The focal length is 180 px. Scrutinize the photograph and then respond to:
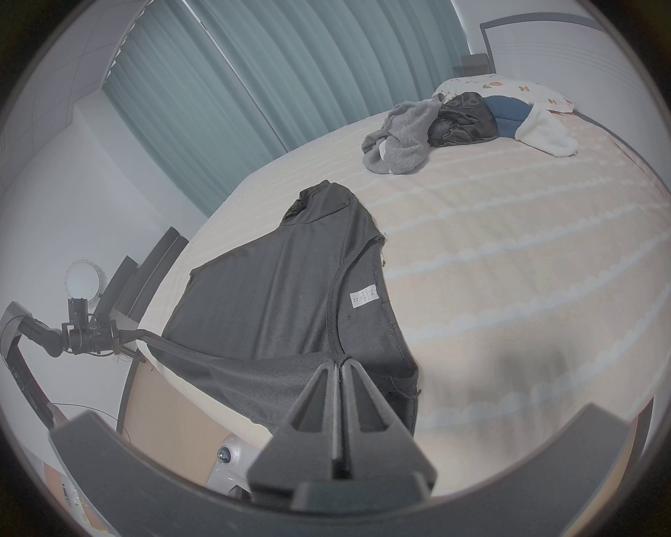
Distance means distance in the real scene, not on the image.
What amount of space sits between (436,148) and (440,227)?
289 mm

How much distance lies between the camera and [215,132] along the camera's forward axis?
128.0 centimetres

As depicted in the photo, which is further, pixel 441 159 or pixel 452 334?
pixel 441 159

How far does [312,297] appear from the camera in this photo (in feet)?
0.770

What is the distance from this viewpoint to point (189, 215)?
78.08 inches

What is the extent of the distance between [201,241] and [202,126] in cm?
146.6

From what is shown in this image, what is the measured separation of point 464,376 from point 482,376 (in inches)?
0.58

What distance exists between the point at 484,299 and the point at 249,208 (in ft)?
2.447

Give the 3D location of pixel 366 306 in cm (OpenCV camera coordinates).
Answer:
(3.5, 4.3, 19.7)

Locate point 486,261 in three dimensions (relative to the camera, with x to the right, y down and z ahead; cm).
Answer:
(16.5, -0.7, 16.3)

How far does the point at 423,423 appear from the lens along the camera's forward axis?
108 mm

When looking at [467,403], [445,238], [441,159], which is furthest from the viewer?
[441,159]

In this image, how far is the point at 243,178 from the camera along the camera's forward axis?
5.634 feet

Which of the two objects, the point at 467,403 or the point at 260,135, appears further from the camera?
the point at 260,135

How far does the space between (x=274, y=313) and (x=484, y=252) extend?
10.94 inches

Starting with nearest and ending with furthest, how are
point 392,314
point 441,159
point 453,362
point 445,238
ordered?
point 453,362, point 392,314, point 445,238, point 441,159

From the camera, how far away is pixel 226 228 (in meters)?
0.634

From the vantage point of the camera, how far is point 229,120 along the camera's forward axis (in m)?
1.194

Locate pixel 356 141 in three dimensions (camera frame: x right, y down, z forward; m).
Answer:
(0.084, -0.501, 0.627)

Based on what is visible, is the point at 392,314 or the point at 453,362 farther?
the point at 392,314

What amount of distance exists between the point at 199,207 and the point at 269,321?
276.6cm

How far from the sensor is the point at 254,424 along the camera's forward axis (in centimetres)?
15.4

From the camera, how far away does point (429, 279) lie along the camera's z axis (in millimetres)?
185
